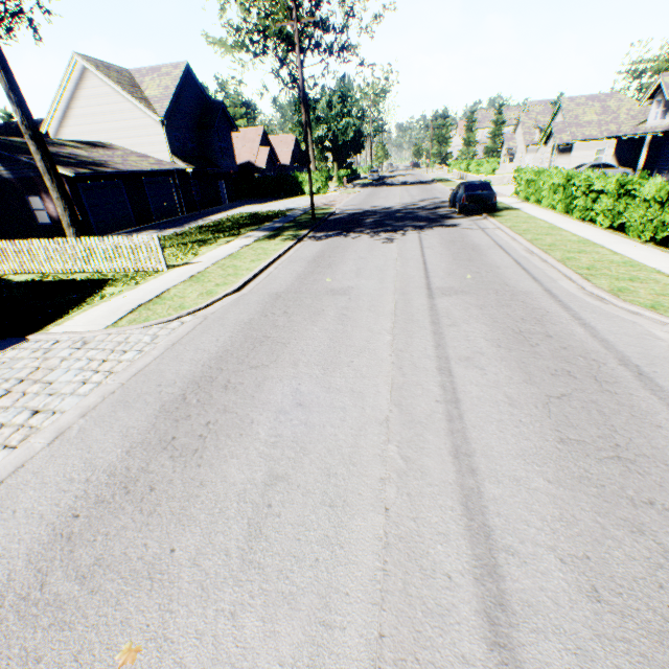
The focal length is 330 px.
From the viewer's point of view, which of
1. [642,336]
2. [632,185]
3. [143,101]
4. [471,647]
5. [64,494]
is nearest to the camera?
[471,647]

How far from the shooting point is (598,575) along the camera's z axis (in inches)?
104

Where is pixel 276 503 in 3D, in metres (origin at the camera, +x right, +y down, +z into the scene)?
(-0.59, 1.71, 3.39)

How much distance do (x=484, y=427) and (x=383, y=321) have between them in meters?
3.34

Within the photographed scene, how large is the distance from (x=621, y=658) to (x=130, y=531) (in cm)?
400

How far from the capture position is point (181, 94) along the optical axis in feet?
90.8

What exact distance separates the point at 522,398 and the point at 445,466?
1.70 metres

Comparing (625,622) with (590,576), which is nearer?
(625,622)

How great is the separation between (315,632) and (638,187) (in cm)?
1519

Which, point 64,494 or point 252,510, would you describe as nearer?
point 252,510

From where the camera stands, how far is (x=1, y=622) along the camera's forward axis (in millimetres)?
2619

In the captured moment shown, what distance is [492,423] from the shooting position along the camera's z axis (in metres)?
4.16

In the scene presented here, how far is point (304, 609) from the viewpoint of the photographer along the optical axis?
2.56 metres

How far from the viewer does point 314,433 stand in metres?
4.23

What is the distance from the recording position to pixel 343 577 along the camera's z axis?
108 inches

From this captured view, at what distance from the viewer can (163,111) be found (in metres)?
25.3

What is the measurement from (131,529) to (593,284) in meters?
9.72

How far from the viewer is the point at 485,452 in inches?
149

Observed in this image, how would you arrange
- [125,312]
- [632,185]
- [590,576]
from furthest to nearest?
[632,185]
[125,312]
[590,576]

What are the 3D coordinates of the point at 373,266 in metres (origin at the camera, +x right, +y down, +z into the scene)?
(1.26, -2.21, 10.79)

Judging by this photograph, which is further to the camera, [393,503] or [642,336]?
[642,336]

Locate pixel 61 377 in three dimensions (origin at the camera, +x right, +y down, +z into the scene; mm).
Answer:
(-4747, 753, 5809)

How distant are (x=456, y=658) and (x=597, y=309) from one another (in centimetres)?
696
